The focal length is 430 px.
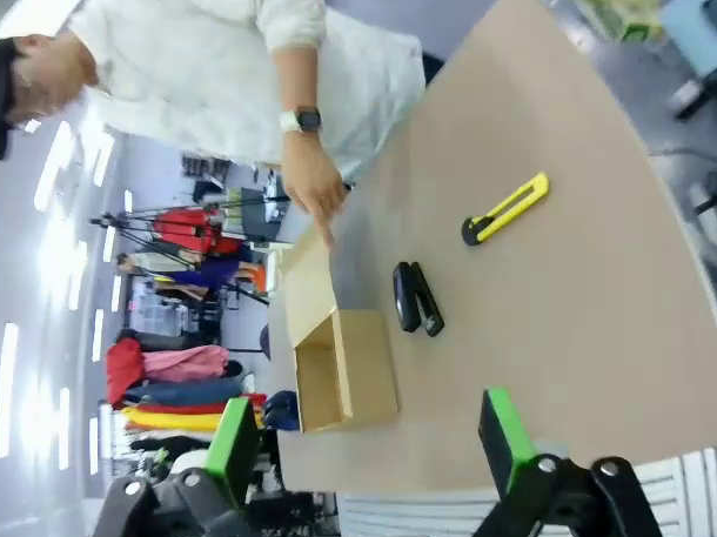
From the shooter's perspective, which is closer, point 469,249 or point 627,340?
point 627,340

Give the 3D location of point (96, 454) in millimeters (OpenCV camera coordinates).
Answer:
(-3794, 2650, 4919)

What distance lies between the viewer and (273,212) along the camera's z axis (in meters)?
4.30

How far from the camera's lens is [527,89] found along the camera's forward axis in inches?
18.01

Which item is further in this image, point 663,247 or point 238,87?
point 238,87

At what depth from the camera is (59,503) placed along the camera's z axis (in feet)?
11.07

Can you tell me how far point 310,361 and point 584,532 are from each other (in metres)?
0.82

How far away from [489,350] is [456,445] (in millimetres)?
144

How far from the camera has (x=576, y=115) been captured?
394mm

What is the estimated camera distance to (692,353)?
26.9 cm

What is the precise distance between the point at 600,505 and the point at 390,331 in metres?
0.62

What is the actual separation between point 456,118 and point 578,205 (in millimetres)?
256

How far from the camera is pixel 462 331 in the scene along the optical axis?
1.785ft

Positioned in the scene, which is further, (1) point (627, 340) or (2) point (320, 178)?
(2) point (320, 178)

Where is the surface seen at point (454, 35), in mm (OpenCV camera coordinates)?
(455, -1118, 1798)

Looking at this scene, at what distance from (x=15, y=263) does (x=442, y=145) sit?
3711mm

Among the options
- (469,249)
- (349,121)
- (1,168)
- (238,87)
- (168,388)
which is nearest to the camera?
(469,249)

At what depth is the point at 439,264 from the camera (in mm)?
602

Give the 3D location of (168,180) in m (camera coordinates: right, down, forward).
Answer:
(-2.669, -1.252, 5.511)

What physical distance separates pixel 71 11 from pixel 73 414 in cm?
476.7

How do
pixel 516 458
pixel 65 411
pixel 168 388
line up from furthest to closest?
1. pixel 65 411
2. pixel 168 388
3. pixel 516 458

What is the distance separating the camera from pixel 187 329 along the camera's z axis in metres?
6.36

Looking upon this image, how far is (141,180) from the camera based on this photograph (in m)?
5.36
